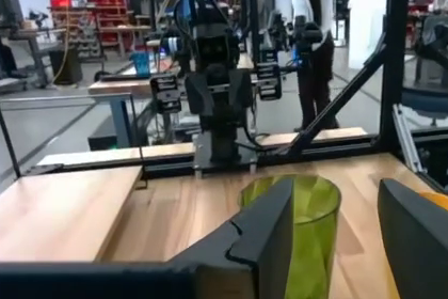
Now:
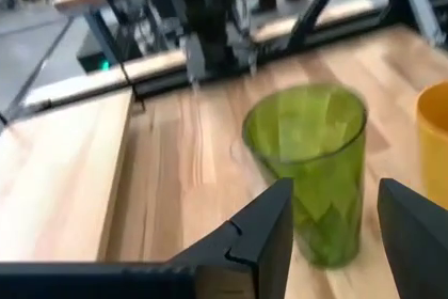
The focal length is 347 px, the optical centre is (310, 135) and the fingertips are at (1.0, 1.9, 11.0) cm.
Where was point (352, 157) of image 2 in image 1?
[323, 234]
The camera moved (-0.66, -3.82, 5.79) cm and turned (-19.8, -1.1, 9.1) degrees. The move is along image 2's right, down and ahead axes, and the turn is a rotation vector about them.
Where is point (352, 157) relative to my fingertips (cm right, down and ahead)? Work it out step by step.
Same point in image 1: (323, 234)
Lens distortion: small
With the camera's turn undone = (323, 234) rotated by (19.8, 1.1, -9.1) degrees = (335, 108)
Disparity in y = 108 − 157 = -49 px
Pixels from centre = 108 − 135 = -27 px
Depth = (focal length × move down − pixels from centre × move ahead) ÷ disparity = (347 × (-3.82) − (-27) × 5.79) ÷ (-49) = (-1325.54 − (-156.33)) ÷ (-49) = -1169.21 ÷ (-49) = 23.9 cm
Right of the camera = (x − centre x) × depth ÷ focal length = (352 − 310) × 23.9 ÷ 347 = 2.9 cm
Down from the camera = (y − centre y) × depth ÷ focal length = (157 − 135) × 23.9 ÷ 347 = 1.5 cm
From the fingertips = (right, down, depth) − fingertips = (2.9, 1.5, 23.9) − (1.0, 1.9, 11.0) = (1.9, -0.4, 12.9) cm
Between the fingers? no
